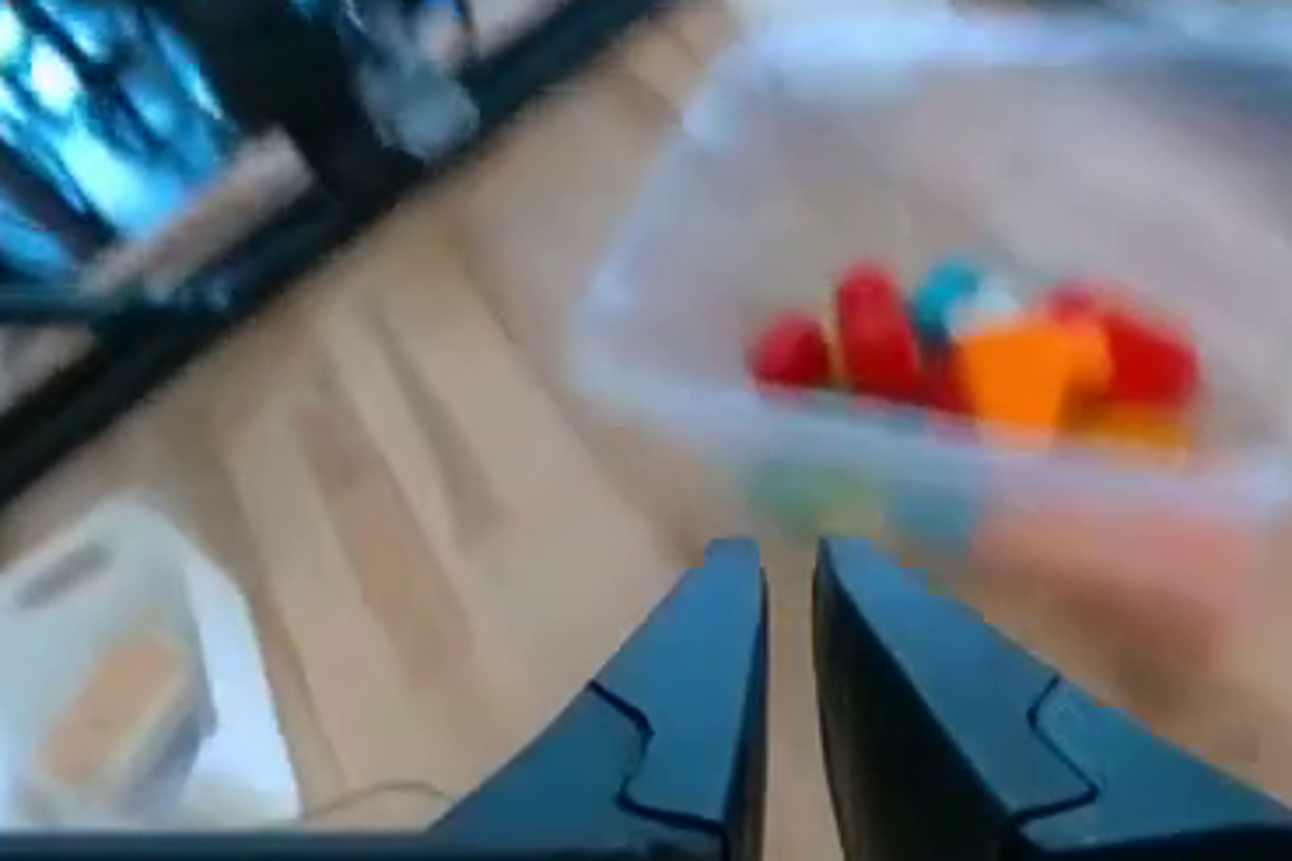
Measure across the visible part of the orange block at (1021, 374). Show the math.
Real size ≈ 5.9 cm
Edge pixels: (961, 374), (1108, 374)
Apparent size = 1108 − 961 = 147 px
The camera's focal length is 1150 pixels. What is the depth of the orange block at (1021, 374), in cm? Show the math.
Distance from the camera = focal length × real size ÷ apparent size = 1150 × 5.9 ÷ 147 = 46.2 cm
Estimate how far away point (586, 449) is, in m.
0.583
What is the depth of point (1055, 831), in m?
0.057
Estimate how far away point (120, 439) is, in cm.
74.0
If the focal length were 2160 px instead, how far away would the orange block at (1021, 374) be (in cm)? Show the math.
Distance from the camera = focal length × real size ÷ apparent size = 2160 × 5.9 ÷ 147 = 86.7 cm
